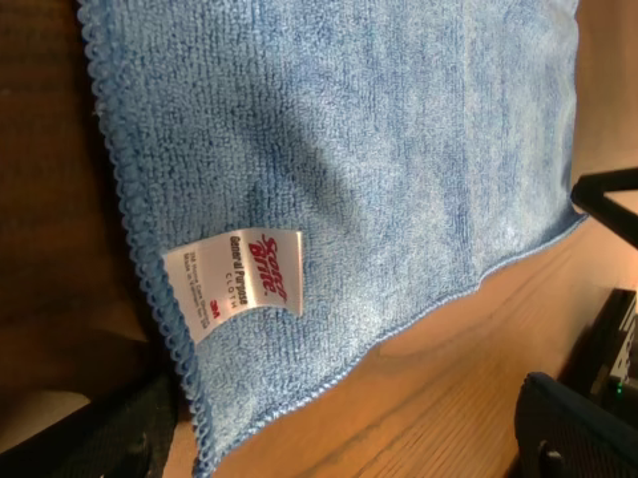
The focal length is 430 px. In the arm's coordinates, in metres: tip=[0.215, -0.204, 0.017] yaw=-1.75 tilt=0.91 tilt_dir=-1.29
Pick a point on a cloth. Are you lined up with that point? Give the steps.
Cloth: at (356, 121)
Where the gripper would land if it went straight down: (261, 362)
Offset right in the picture ≈ 0.037 m
Offset up in the picture ≈ 0.067 m
Picture right, in the arm's axes = (cos(yaw), sin(yaw)) = (cos(-1.75), sin(-1.75)) = (-0.178, -0.984)
Picture up, in the arm's axes = (-sin(yaw), cos(yaw)) = (0.984, -0.178)
Move = offset right × picture right + offset up × picture up = 0.037 × (-0.178, -0.984) + 0.067 × (0.984, -0.178) = (0.059, -0.048) m
Goal = tip + move = (0.215, -0.204) + (0.059, -0.048) = (0.274, -0.252) m
Length of the move = √(0.059² + (-0.048)²) = 0.076 m
Lined up (within 0.02 m)? 0.076 ≥ 0.02, so no
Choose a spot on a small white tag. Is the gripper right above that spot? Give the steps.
Small white tag: at (235, 271)
Where the gripper would land if it went straight down: (261, 362)
Offset right in the picture ≈ -0.009 m
Offset up in the picture ≈ 0.025 m
Picture right, in the arm's axes = (cos(yaw), sin(yaw)) = (cos(-1.75), sin(-1.75)) = (-0.178, -0.984)
Picture up, in the arm's axes = (-sin(yaw), cos(yaw)) = (0.984, -0.178)
Move = offset right × picture right + offset up × picture up = -0.009 × (-0.178, -0.984) + 0.025 × (0.984, -0.178) = (0.026, 0.004) m
Goal = tip + move = (0.215, -0.204) + (0.026, 0.004) = (0.241, -0.200) m
Length of the move = √(0.026² + 0.004²) = 0.026 m
Lined up (within 0.02 m)? 0.026 ≥ 0.02, so no
